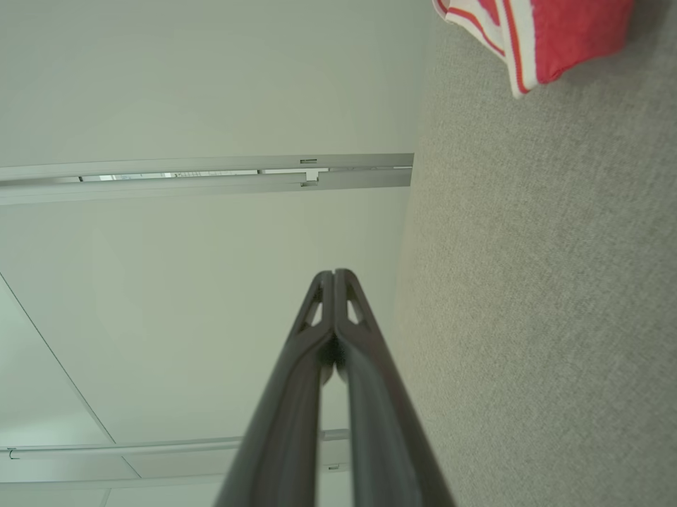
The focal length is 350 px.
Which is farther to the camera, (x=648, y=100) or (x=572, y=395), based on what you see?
(x=572, y=395)

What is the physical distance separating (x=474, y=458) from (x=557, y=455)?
0.102m

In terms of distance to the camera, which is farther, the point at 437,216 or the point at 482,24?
the point at 437,216

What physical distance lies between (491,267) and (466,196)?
62 millimetres

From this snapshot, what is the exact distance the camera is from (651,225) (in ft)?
0.430

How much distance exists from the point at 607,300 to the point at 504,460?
141mm

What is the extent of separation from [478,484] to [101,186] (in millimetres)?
744

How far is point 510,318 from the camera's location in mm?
219

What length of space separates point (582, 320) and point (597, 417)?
1.71 inches

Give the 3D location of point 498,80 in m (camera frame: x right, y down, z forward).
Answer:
(0.102, -0.111, 0.226)

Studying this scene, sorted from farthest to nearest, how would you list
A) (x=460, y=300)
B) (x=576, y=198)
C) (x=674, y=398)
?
(x=460, y=300) → (x=576, y=198) → (x=674, y=398)

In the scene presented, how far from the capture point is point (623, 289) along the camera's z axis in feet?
0.471

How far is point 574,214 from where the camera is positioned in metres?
0.166

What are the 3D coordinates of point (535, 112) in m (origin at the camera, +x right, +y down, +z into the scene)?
(0.105, -0.075, 0.190)

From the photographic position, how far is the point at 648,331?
134 millimetres

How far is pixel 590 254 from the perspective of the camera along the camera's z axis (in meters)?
0.158

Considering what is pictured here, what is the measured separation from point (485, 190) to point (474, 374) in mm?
134

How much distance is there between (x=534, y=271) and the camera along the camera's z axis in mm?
195

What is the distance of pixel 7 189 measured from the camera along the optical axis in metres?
0.626

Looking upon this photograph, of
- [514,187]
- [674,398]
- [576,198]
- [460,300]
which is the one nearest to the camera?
[674,398]

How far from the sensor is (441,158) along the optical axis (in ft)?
1.040

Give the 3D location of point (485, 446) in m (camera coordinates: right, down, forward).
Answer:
(0.105, 0.138, 0.253)

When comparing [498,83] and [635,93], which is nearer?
[635,93]
